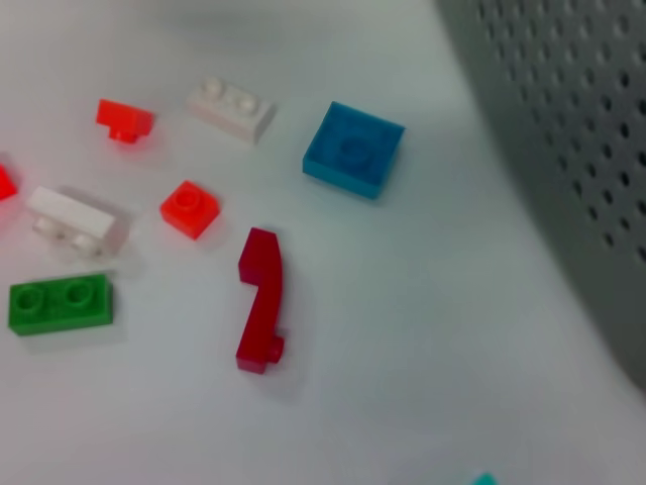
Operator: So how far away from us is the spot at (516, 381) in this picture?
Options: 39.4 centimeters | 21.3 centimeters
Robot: 21.3 centimeters
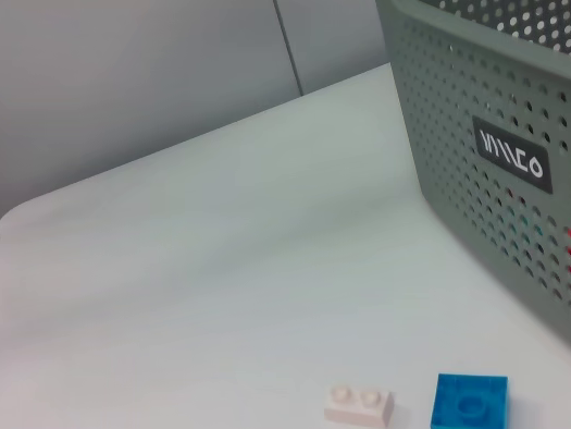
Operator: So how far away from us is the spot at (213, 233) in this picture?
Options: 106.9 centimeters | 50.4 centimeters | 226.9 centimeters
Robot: 50.4 centimeters
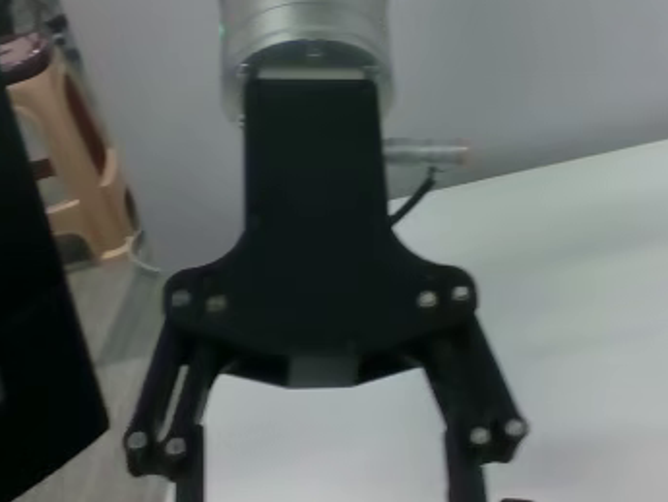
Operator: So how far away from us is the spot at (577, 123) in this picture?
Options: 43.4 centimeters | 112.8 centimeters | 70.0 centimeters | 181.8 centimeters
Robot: 70.0 centimeters
